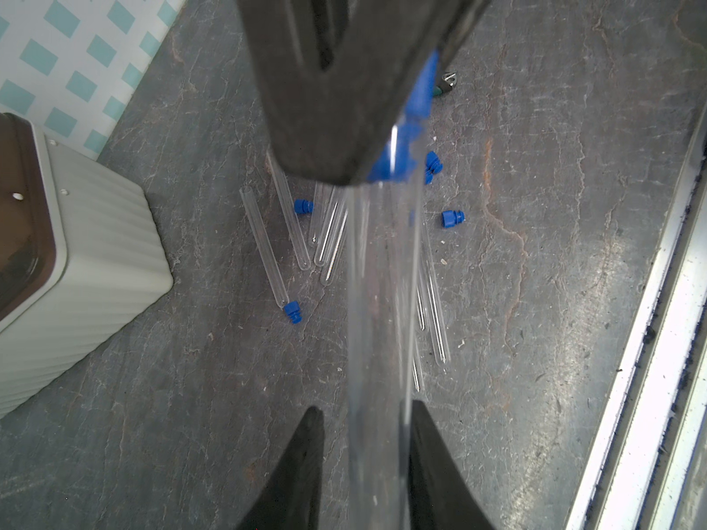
Which is further into the scene, the point at (292, 366) or the point at (530, 311)?
the point at (292, 366)
What depth does the camera see the point at (290, 323) at?
32.6 cm
What's the depth of the point at (530, 169) in this frame?
28.7 cm
Which lies at the greater depth: the point at (688, 85) or the point at (71, 449)?
the point at (71, 449)
What's the z-distance of the point at (433, 211) from the camera?
30.6 cm
Can you measure the point at (290, 323) to the point at (71, 449)?
31.8 cm
